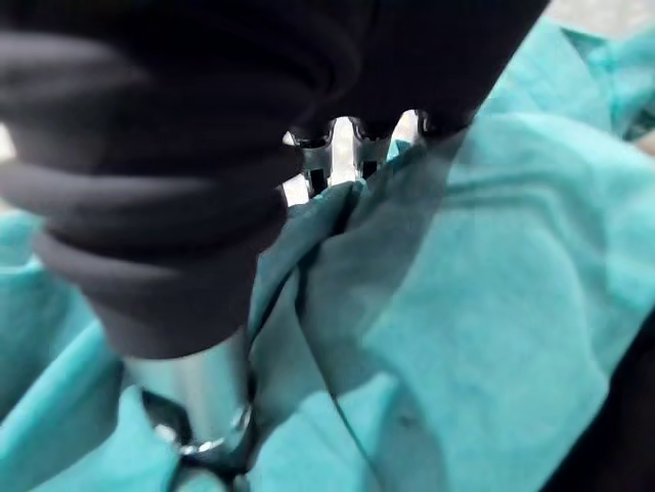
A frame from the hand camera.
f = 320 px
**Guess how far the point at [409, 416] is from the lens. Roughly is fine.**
approximately 0.08 m

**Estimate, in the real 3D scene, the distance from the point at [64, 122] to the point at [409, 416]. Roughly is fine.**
approximately 0.09 m

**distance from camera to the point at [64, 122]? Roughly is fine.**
approximately 0.04 m

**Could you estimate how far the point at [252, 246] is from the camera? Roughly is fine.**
approximately 0.06 m

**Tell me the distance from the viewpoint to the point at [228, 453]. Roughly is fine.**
approximately 0.07 m

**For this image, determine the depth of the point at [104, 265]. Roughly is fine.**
approximately 0.06 m

